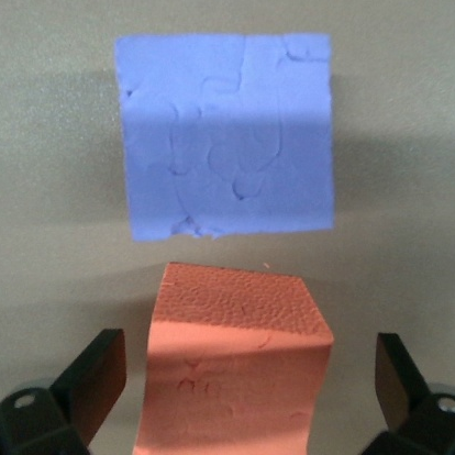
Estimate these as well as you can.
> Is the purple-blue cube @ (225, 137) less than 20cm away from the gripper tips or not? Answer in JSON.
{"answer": true}
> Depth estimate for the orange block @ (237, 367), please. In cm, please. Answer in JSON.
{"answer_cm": 13.6}
